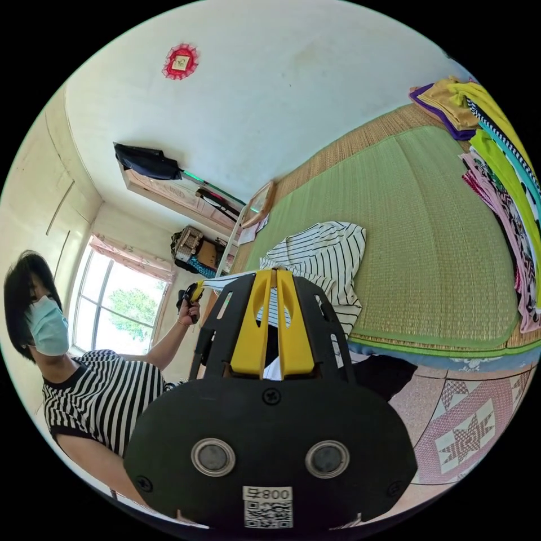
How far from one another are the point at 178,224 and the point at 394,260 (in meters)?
2.98

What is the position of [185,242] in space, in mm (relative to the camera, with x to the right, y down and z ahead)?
(-1373, -511, 2265)

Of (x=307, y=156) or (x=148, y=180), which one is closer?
(x=307, y=156)

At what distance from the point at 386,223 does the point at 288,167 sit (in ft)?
3.02

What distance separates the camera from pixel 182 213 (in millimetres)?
2022

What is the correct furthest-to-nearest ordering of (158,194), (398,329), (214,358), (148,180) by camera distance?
(158,194) → (148,180) → (398,329) → (214,358)

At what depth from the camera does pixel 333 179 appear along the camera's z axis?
611 millimetres

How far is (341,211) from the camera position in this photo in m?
0.52

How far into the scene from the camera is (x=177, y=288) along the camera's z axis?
2829 mm

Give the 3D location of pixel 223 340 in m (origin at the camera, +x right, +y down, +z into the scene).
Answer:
(-0.023, 0.030, 0.068)

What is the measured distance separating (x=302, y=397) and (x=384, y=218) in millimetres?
485

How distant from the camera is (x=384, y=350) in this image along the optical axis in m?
0.26

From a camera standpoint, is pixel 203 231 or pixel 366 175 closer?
pixel 366 175

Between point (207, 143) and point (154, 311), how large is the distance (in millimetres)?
3206

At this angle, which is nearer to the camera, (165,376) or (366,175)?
(366,175)

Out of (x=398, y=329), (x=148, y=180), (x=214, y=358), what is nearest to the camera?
(x=214, y=358)

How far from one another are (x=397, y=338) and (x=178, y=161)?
178.9cm

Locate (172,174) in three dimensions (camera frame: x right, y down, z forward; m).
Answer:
(-0.891, -0.895, 1.084)

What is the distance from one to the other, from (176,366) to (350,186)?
3.78 m

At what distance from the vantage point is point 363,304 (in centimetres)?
34.1

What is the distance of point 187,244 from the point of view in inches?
89.76

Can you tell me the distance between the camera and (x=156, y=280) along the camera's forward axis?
2702 millimetres

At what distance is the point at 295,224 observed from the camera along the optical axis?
2.434 feet
